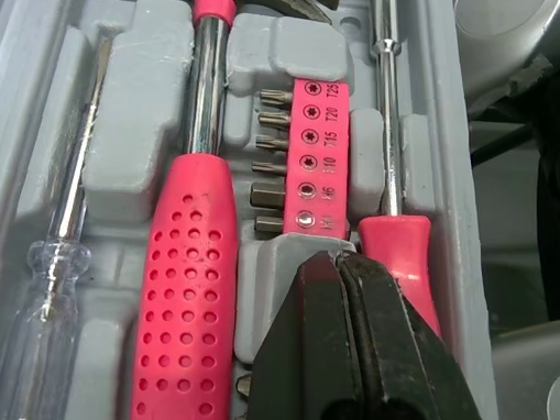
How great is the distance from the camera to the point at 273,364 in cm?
6.7

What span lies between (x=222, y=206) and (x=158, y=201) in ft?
0.053

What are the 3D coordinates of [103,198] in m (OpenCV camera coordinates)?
(-0.042, -0.003, 0.106)

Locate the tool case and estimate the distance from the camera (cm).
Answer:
(122, 167), 10.8 cm

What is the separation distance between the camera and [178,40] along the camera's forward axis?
123mm

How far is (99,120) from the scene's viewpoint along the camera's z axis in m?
0.111

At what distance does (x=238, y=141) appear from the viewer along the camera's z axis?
11.8cm

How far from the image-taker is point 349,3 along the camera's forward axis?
0.144m

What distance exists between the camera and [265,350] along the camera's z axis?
7.4 centimetres

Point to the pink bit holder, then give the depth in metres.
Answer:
[319, 156], 0.115 metres

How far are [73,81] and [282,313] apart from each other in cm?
8.1

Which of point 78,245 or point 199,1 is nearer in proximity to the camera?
point 78,245

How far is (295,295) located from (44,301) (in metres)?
0.058

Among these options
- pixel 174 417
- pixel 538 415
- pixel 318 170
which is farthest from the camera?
pixel 538 415

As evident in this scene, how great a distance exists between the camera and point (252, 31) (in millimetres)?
126

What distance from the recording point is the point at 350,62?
12.8 centimetres

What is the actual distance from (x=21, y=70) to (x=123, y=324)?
0.067 m

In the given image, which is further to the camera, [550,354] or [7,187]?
[550,354]

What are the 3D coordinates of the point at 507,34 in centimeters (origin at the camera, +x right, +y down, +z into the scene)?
(12.9, -9.9, 24.1)
